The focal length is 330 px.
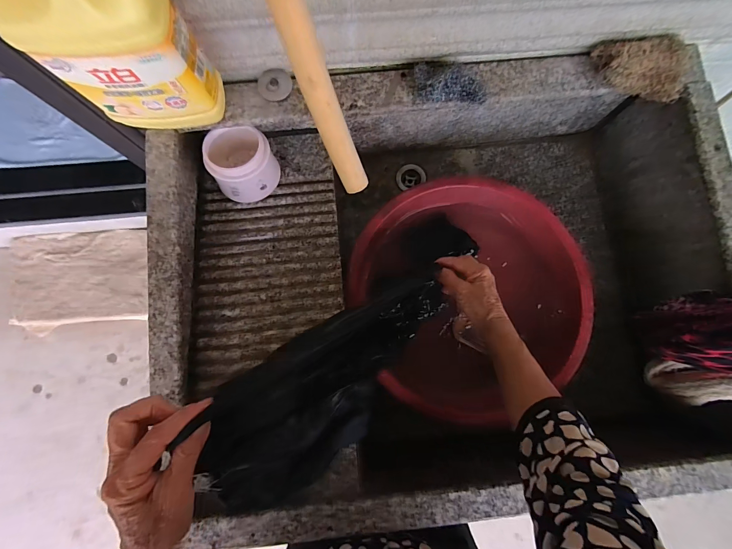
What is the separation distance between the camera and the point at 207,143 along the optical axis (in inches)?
18.96

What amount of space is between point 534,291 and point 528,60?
0.348 meters

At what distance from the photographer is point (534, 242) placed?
0.550 metres

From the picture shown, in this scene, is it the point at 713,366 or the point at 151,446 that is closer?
the point at 151,446

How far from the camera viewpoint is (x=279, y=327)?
482mm

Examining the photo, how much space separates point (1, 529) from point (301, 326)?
144.2 cm

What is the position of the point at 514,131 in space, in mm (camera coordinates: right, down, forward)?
(286, -277, 644)

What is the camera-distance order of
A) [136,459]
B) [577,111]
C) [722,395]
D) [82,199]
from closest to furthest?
1. [136,459]
2. [722,395]
3. [577,111]
4. [82,199]

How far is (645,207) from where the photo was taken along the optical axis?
1.877 feet

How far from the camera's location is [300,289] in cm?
49.7

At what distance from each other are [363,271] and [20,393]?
4.499 feet

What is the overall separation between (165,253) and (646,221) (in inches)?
29.85

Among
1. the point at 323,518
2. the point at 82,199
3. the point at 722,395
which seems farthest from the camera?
the point at 82,199

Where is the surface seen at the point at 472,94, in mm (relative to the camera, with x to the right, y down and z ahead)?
(141, -240, 445)

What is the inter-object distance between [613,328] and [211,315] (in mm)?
693

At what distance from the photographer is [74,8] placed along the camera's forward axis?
272 millimetres

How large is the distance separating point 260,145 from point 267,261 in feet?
0.558

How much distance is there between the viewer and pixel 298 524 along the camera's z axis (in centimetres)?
38.7

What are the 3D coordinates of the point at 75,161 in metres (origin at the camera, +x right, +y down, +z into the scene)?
(-0.848, -0.331, 0.976)

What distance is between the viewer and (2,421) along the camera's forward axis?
109.4 centimetres

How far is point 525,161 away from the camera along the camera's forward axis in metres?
0.679

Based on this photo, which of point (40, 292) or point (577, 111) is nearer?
point (577, 111)

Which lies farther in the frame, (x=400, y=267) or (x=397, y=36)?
(x=400, y=267)
